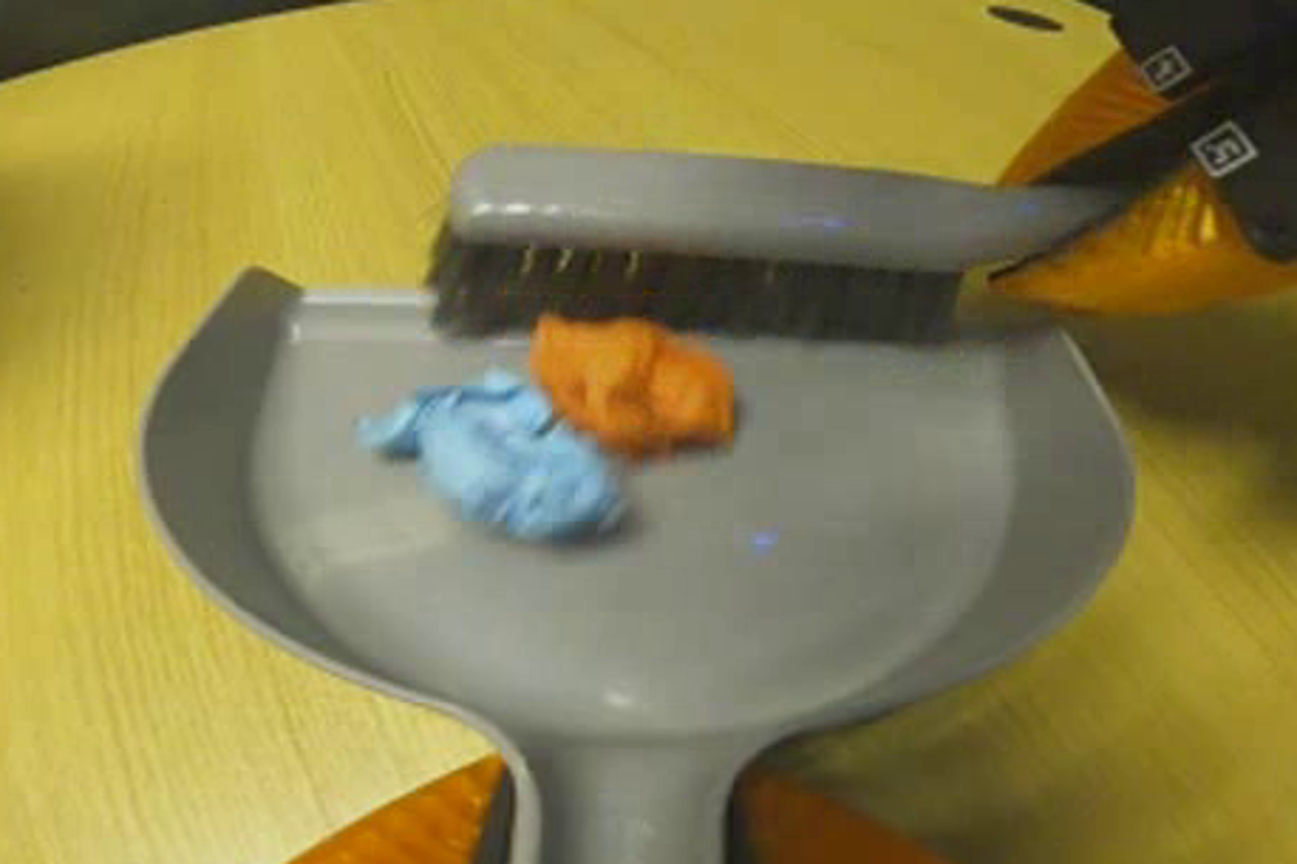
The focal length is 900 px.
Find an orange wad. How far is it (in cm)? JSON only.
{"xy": [632, 383], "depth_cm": 19.6}
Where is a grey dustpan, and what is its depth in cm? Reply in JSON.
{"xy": [644, 525], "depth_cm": 19.5}
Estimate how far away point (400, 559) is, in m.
0.18
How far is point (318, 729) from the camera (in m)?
0.17
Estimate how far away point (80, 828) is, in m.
0.15
